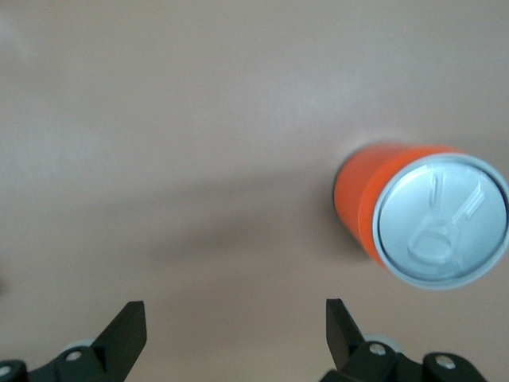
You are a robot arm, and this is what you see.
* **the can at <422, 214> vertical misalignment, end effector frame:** up 10 mm
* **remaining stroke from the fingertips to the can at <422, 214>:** 203 mm
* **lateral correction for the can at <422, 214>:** right
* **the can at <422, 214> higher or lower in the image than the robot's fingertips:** higher
